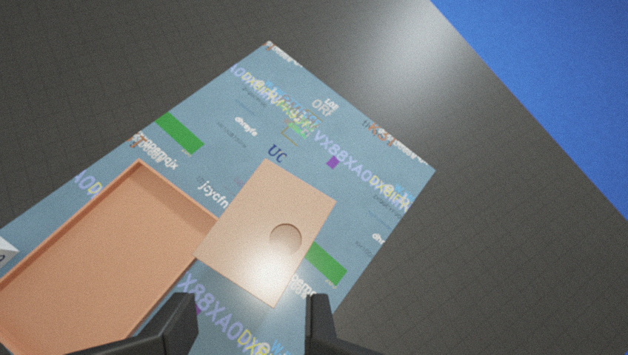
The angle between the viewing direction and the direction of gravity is 23°.
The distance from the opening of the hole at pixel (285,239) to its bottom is 0.6 centimeters.
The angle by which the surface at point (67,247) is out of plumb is 90°.
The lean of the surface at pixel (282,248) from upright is 90°.
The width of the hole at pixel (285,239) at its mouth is 2.2 centimeters.
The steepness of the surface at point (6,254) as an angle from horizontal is 89°.
